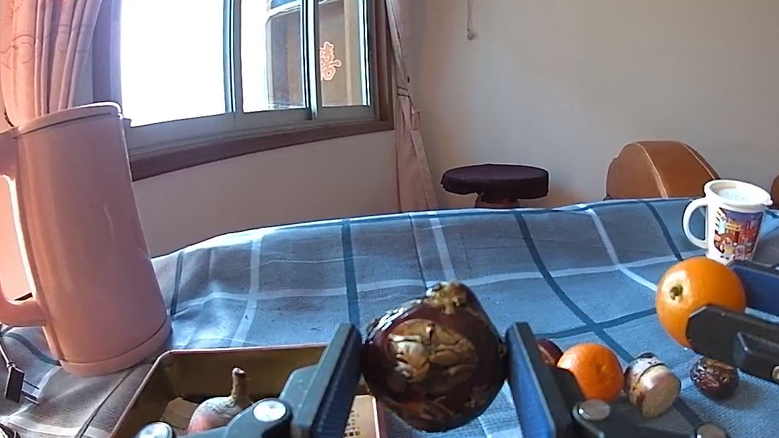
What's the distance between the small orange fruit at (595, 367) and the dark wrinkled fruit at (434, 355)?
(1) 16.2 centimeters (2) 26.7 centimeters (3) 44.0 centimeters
(1) 16.2 centimeters
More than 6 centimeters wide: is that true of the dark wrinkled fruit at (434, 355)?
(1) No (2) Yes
(1) No
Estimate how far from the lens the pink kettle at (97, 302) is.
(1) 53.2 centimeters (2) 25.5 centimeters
(2) 25.5 centimeters
